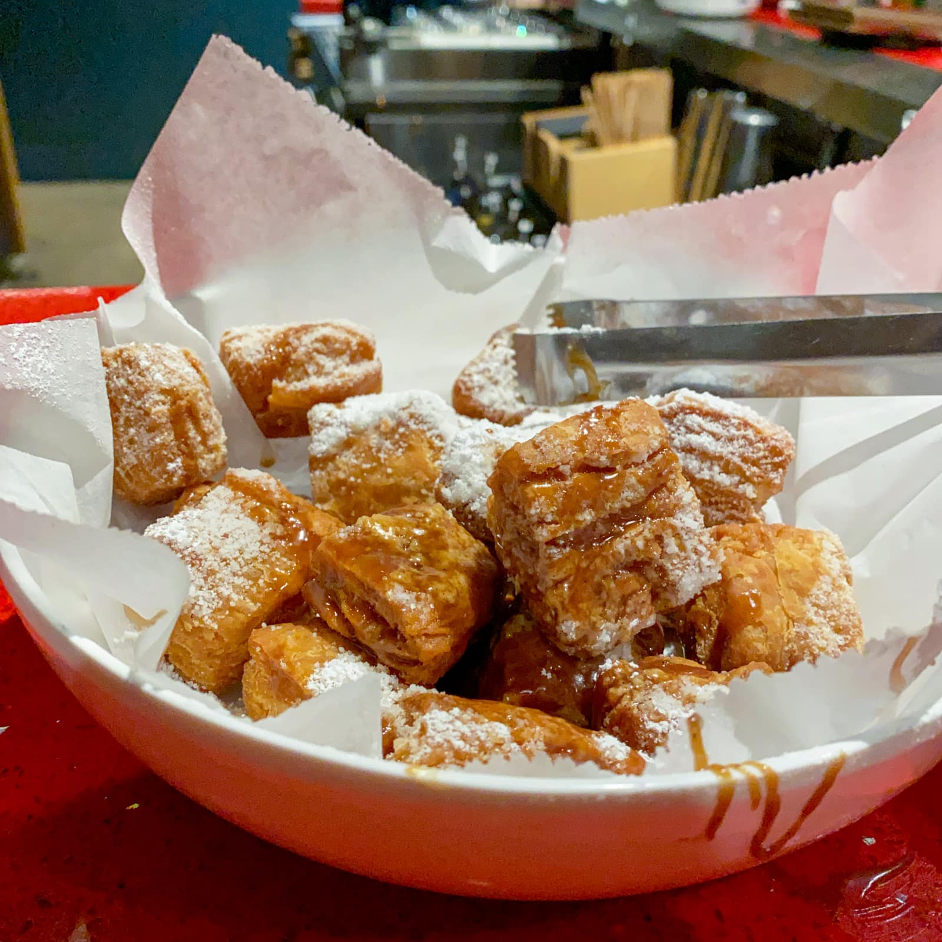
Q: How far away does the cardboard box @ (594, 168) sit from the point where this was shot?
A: 121 centimeters
